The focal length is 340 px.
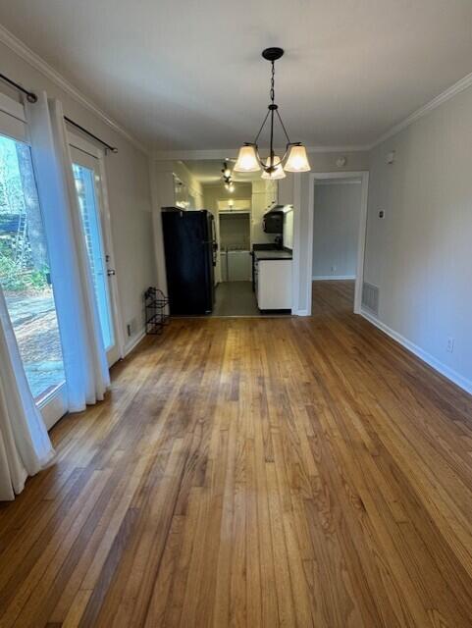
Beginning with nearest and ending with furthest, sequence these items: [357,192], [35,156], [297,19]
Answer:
[297,19] → [35,156] → [357,192]

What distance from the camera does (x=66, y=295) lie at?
239cm

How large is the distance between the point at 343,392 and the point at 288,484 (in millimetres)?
1210

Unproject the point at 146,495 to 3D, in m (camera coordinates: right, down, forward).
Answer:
(-0.46, 0.94, 1.75)

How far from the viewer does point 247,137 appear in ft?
14.0

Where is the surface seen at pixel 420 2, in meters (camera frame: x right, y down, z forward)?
(0.94, -1.59, 1.72)

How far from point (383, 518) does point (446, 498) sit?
1.26ft

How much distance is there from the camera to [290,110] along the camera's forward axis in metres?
3.32

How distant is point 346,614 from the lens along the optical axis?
1.18 m

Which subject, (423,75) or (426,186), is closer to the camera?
(423,75)

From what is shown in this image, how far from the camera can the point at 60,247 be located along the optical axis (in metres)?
2.32

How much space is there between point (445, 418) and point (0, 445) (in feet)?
9.03

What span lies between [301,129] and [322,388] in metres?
3.02

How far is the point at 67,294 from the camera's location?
2.39 m

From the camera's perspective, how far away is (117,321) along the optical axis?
3.57 metres

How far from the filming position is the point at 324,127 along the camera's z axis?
3.89 meters

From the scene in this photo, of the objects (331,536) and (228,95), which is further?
(228,95)

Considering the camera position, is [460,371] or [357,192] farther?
[357,192]

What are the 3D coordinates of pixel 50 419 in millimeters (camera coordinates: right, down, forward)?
(-1311, 746, 2369)

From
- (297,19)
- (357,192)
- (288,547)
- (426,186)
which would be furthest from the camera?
(357,192)

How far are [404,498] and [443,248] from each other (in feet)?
7.67

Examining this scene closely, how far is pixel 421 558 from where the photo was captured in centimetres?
138

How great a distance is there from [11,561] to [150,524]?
0.57 meters
